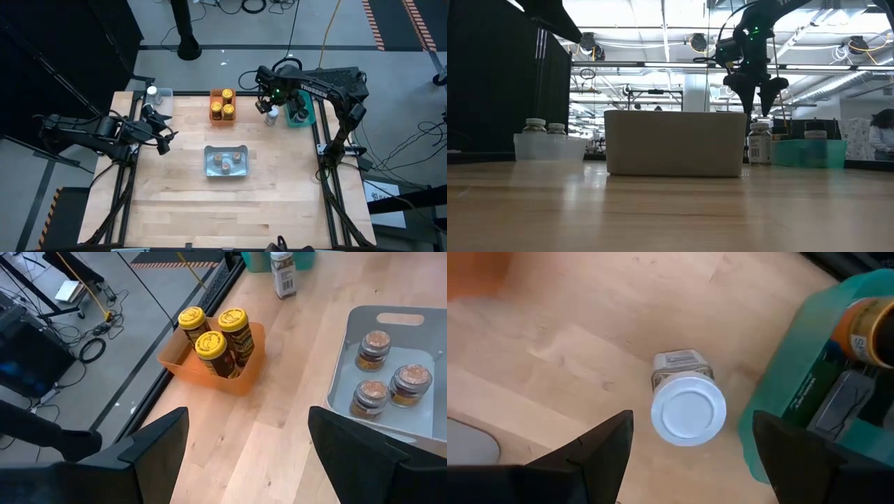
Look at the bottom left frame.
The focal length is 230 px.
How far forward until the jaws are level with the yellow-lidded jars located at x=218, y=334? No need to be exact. About 26 cm.
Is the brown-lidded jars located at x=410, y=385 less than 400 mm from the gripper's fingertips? Yes.
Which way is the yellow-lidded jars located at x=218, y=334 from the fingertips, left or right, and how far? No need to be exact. 2 cm to the left.
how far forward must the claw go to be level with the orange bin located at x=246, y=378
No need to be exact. About 27 cm.
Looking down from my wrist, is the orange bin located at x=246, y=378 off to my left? No.
